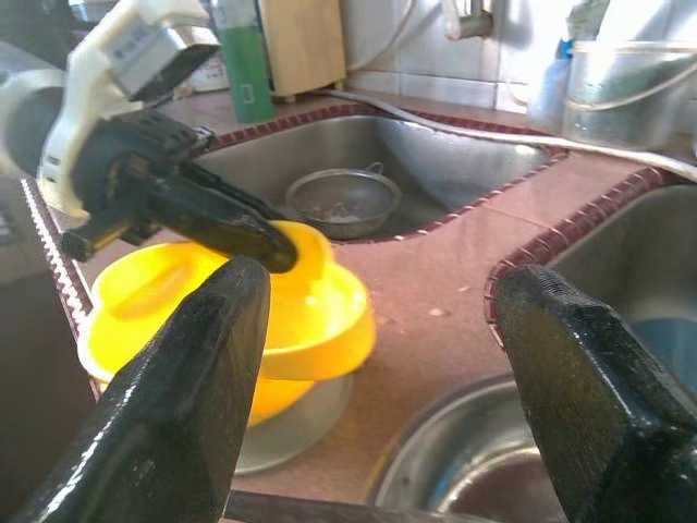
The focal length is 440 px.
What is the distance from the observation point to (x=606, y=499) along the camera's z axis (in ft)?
0.207

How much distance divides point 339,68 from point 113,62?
69.4cm

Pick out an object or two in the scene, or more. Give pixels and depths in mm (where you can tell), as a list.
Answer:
- pale dish (293,427): 190 mm
- yellow bowl (273,317)

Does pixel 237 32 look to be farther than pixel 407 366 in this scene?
Yes

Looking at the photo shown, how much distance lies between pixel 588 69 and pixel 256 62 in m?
0.466

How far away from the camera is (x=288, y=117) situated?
2.326 feet

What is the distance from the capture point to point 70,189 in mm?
198

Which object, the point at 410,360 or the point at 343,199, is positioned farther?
the point at 343,199

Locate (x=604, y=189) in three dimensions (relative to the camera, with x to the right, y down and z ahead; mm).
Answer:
(221, -56, 380)

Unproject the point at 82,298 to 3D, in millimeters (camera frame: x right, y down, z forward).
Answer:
(-197, 33, 319)

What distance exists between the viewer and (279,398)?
0.177 metres

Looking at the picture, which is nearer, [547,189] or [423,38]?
[547,189]

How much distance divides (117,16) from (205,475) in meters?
0.183

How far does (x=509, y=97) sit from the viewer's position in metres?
0.619

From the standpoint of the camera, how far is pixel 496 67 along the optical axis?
619 mm

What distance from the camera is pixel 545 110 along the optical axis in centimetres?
51.1

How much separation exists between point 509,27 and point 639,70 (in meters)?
0.243

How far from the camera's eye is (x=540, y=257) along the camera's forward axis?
1.005 feet
